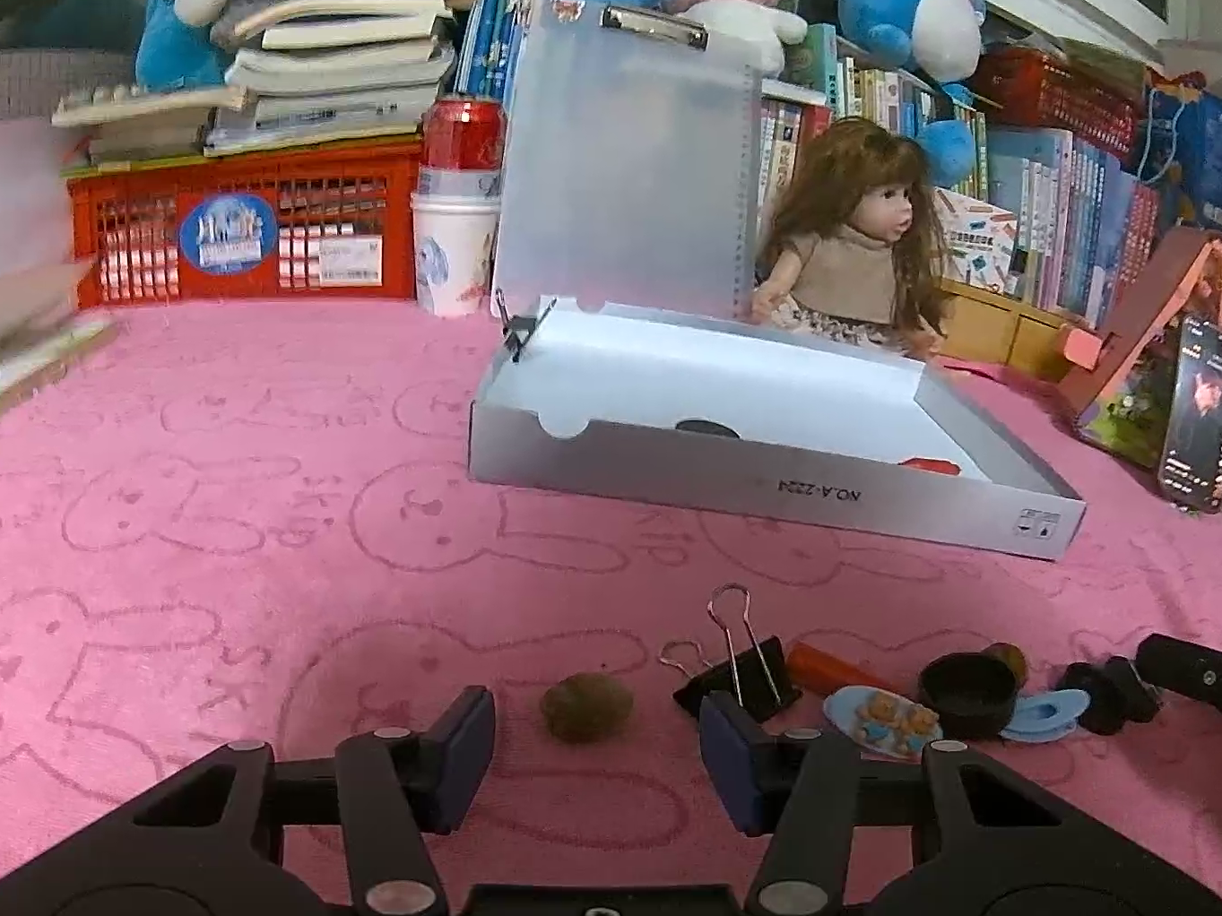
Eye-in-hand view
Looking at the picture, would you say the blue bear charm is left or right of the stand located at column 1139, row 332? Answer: left
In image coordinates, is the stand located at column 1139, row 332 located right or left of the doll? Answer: right
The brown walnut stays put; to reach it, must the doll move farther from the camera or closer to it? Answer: closer
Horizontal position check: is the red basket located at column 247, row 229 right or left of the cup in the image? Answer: left
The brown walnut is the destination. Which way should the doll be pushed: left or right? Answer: left
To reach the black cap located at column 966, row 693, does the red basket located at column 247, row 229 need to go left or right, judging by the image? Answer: right
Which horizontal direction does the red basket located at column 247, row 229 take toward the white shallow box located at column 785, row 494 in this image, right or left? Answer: right
